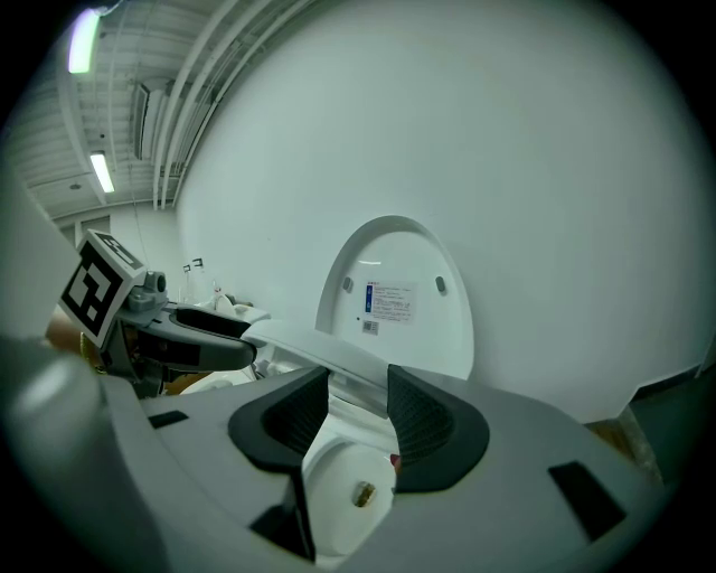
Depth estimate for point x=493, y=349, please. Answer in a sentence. It's 417 mm away.
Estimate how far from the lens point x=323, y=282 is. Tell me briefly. About 688 mm.
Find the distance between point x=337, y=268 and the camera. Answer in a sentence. It's about 490 mm away.
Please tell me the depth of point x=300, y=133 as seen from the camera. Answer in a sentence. That's 591 mm.
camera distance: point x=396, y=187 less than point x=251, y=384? no
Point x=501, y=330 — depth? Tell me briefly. 398 mm or so.
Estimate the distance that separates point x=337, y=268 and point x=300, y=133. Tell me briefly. Estimated: 672 mm.
